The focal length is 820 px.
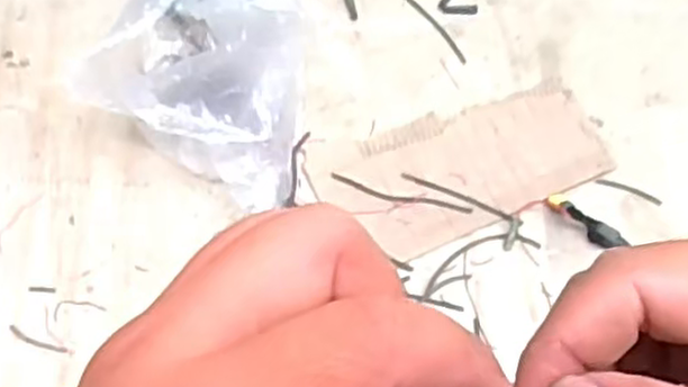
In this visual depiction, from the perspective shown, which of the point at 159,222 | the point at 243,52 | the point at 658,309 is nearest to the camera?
the point at 658,309

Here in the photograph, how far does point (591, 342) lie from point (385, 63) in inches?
29.54

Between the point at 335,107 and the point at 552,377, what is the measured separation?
71.8cm

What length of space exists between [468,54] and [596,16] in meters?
0.161

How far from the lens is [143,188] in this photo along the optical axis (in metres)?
0.848

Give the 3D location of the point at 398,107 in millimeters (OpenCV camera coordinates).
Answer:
(59, -92, 882)

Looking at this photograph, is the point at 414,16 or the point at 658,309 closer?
the point at 658,309

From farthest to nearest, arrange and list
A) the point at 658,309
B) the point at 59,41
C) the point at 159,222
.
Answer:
the point at 59,41 > the point at 159,222 > the point at 658,309

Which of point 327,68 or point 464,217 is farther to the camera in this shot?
point 327,68

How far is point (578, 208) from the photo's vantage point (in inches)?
31.73

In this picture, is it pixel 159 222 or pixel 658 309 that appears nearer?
pixel 658 309

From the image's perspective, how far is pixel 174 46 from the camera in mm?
903

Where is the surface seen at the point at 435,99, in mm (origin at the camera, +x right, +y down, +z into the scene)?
(99, -101, 885)

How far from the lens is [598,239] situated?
2.581 ft

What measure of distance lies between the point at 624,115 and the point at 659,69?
75mm

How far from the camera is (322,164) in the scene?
851 mm

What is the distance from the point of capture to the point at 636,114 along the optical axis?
2.876 feet

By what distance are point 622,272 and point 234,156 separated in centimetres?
63.5

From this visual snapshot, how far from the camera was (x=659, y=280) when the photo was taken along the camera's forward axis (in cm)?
17.4

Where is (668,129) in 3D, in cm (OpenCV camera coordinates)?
(35.0, -6.9, 86.9)

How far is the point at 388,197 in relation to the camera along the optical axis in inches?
32.80

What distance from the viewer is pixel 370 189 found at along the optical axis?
83.9cm

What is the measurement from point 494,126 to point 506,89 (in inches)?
2.13
